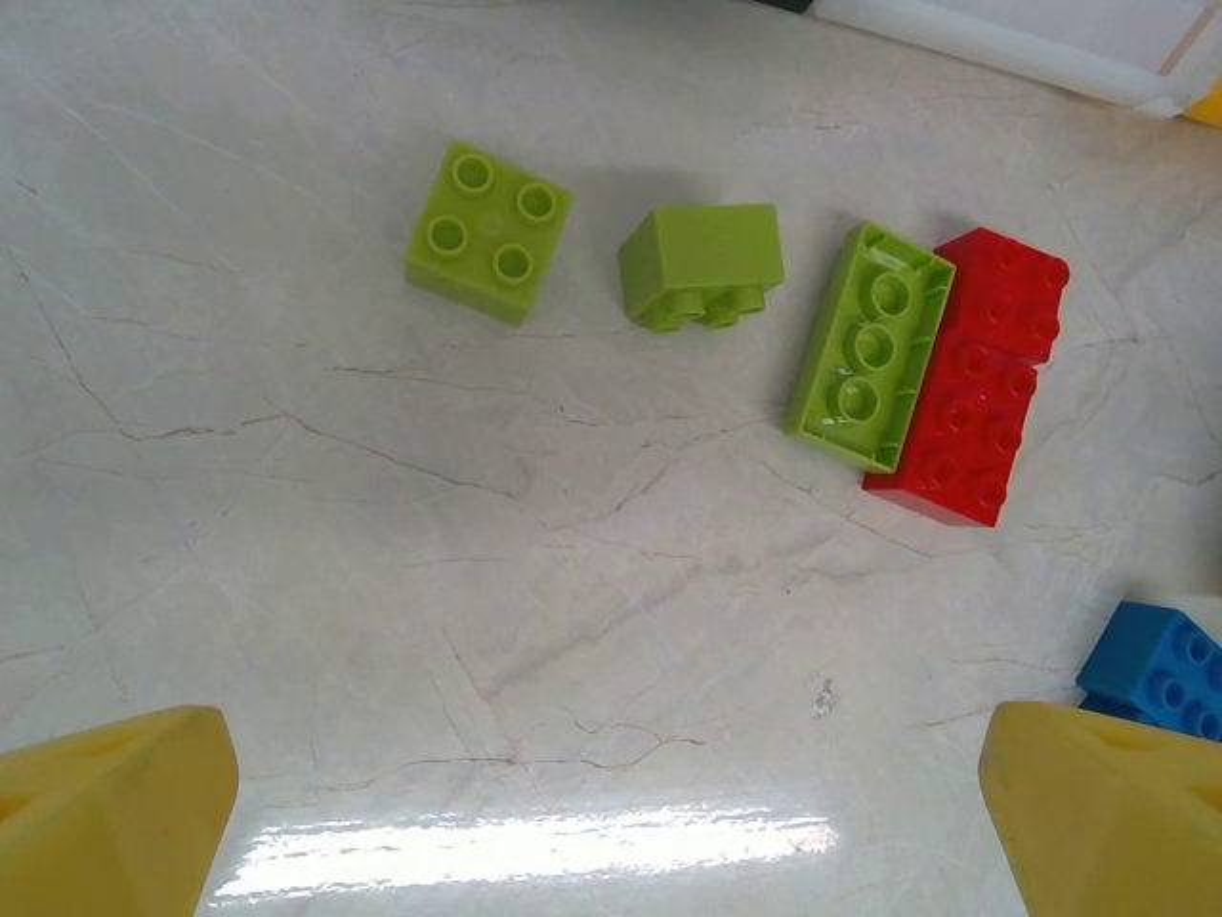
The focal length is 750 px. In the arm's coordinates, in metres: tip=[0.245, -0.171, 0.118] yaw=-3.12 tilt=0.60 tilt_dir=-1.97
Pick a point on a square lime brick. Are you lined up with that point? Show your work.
Square lime brick: at (694, 262)
Going straight down, the gripper lands at: (493, 633)
Offset right in the image ≈ 0.042 m
Offset up in the image ≈ 0.088 m
Image right, in the arm's axes = (cos(yaw), sin(yaw)) = (cos(-3.12), sin(-3.12)) = (-1.000, -0.022)
Image up, in the arm's axes = (-sin(yaw), cos(yaw)) = (0.022, -1.000)
Move = offset right × image right + offset up × image up = 0.042 × (-1.000, -0.022) + 0.088 × (0.022, -1.000) = (-0.040, -0.089) m
Target = tip + move = (0.245, -0.171) + (-0.040, -0.089) = (0.205, -0.260) m
Distance to move = √((-0.040)² + (-0.089)²) = 0.098 m
Lined up (within 0.02 m)? 0.098 ≥ 0.02, so no
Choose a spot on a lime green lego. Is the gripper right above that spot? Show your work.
Lime green lego: at (881, 316)
Going straight down, the gripper lands at: (493, 633)
Offset right in the image ≈ 0.105 m
Offset up in the image ≈ 0.085 m
Image right, in the arm's axes = (cos(yaw), sin(yaw)) = (cos(-3.12), sin(-3.12)) = (-1.000, -0.022)
Image up, in the arm's axes = (-sin(yaw), cos(yaw)) = (0.022, -1.000)
Move = offset right × image right + offset up × image up = 0.105 × (-1.000, -0.022) + 0.085 × (0.022, -1.000) = (-0.103, -0.087) m
Target = tip + move = (0.245, -0.171) + (-0.103, -0.087) = (0.142, -0.258) m
Distance to move = √((-0.103)² + (-0.087)²) = 0.135 m
Lined up (within 0.02 m)? 0.135 ≥ 0.02, so no
